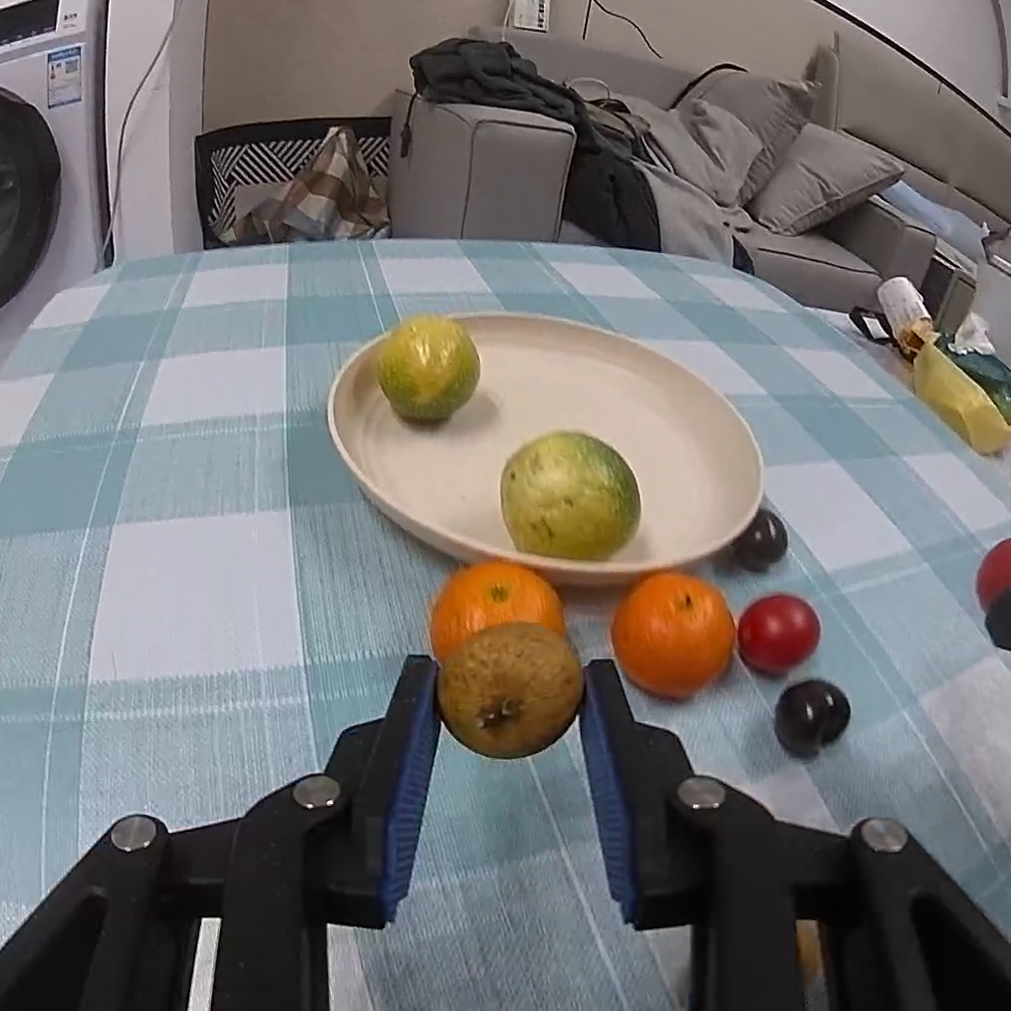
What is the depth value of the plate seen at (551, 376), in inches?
13.2 in
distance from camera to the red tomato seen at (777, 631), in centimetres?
19.4 cm
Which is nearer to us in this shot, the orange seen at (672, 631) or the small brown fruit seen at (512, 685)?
the small brown fruit
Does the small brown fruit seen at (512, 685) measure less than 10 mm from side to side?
nope
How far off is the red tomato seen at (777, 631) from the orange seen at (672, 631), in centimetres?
4.5 cm
